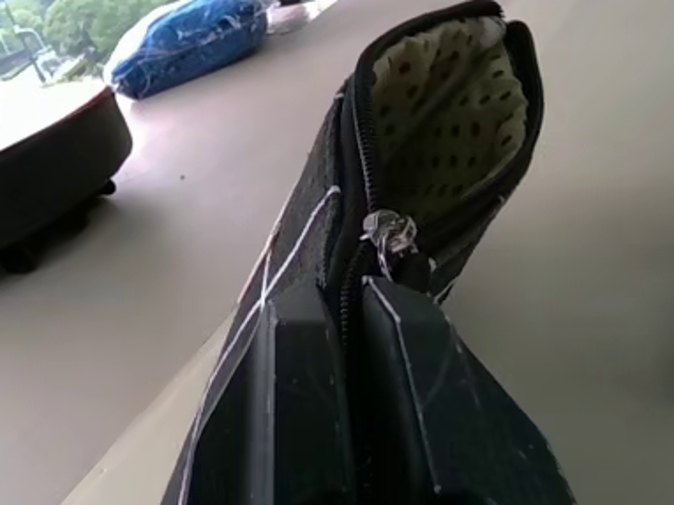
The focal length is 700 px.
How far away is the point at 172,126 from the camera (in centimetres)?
53.6

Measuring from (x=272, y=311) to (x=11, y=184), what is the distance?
315 mm

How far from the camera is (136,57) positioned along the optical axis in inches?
24.63

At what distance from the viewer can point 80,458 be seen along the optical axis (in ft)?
0.76

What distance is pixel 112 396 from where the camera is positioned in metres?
0.26

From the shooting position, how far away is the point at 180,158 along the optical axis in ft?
1.52

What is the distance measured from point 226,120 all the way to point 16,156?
182mm

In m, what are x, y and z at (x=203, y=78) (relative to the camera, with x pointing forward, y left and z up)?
(0.634, 0.123, 0.158)

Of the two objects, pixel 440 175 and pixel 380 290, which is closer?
pixel 380 290

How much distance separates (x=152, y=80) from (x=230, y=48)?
0.08 metres

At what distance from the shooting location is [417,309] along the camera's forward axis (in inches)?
3.24

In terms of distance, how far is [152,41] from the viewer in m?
0.63

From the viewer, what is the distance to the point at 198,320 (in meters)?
0.28

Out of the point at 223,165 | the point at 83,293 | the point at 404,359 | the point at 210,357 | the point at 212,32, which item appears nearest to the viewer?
the point at 404,359

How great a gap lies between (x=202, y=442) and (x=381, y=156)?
8.6 centimetres

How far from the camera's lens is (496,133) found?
0.15 metres

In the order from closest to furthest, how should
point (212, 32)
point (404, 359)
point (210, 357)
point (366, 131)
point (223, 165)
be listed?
1. point (404, 359)
2. point (366, 131)
3. point (210, 357)
4. point (223, 165)
5. point (212, 32)

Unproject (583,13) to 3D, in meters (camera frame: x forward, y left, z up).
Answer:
(0.455, -0.154, 0.150)

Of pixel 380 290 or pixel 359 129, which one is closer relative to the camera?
pixel 380 290

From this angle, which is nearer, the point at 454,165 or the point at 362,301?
the point at 362,301

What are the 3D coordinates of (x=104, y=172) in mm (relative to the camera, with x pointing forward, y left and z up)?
(390, 133, 45)

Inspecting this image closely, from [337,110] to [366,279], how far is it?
5.8 cm

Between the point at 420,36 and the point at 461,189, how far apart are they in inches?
1.31
